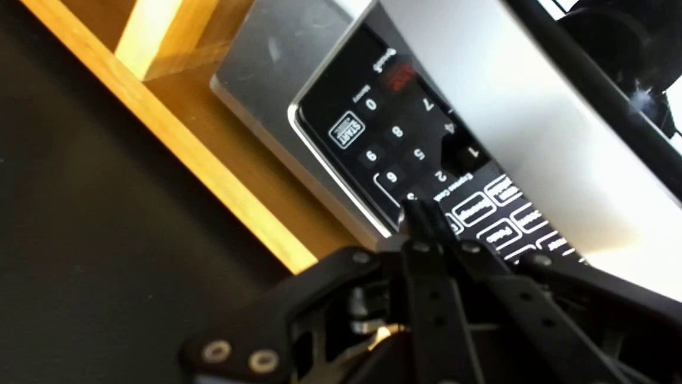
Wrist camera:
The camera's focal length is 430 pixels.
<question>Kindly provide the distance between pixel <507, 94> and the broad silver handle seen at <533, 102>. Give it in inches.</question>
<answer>0.3 inches</answer>
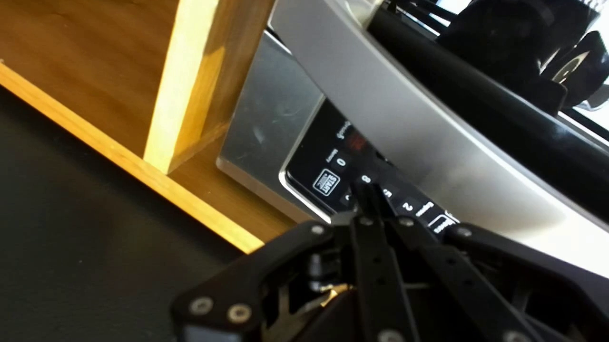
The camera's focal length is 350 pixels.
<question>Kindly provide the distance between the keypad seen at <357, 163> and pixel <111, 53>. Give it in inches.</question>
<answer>9.4 inches</answer>
